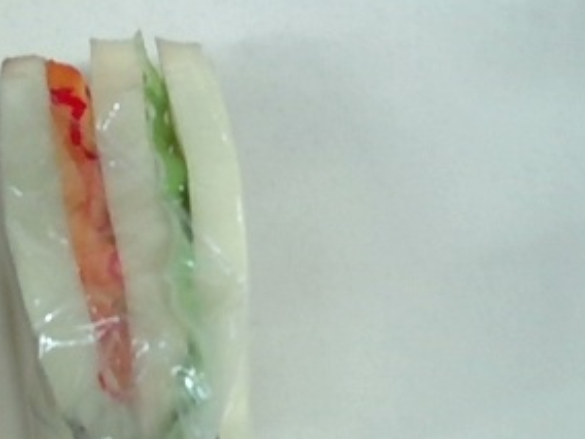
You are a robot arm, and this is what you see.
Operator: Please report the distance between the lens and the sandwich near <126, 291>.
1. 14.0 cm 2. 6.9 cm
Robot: 1. 14.0 cm
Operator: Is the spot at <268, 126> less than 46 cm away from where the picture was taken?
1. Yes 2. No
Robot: 1. Yes
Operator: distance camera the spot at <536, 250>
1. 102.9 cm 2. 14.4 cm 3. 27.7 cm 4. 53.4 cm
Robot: 3. 27.7 cm
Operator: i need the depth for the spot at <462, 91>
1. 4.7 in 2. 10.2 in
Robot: 2. 10.2 in
